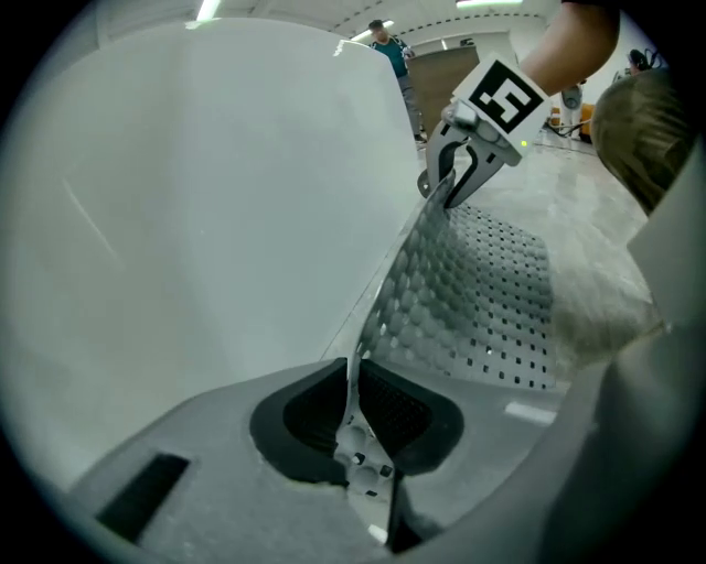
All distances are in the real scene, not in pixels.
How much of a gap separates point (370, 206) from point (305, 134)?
0.637ft

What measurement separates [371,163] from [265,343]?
0.40 metres

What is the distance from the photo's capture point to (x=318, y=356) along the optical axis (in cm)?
28.0

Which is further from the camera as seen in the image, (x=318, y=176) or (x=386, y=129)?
(x=386, y=129)

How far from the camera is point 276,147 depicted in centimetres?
16.5

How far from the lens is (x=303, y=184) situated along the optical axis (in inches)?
8.30

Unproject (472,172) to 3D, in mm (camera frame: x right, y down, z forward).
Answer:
(152, -138, 165)

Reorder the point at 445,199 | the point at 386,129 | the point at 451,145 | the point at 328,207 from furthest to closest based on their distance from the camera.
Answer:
the point at 386,129, the point at 328,207, the point at 445,199, the point at 451,145

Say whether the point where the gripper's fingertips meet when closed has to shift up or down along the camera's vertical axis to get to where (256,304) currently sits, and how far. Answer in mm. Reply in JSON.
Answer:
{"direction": "up", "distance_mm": 23}

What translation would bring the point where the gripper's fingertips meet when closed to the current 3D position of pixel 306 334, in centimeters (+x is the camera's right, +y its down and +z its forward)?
(-8.5, 3.4, 14.4)

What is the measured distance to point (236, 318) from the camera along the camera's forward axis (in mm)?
165

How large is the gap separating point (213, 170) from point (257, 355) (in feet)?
0.72

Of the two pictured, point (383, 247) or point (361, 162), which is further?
point (383, 247)

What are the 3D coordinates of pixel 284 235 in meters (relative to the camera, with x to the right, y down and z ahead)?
(-0.091, -0.058, 0.203)

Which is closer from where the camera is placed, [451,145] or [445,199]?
[451,145]

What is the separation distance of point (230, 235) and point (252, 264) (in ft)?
0.14

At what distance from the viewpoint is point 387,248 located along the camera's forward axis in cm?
43.4

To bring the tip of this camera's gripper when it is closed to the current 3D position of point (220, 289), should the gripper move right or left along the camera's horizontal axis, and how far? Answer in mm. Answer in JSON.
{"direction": "left", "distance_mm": 149}

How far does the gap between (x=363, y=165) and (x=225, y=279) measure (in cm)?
32.1

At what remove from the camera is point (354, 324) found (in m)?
0.33

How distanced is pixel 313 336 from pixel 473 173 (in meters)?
0.34

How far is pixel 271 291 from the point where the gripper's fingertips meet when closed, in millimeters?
149

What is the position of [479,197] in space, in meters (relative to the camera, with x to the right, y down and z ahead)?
(0.417, -0.275, 0.446)

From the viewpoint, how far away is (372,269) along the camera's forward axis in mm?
386

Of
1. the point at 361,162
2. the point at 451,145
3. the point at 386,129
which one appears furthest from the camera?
the point at 386,129

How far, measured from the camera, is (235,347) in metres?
0.17

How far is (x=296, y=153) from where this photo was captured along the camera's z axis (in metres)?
0.19
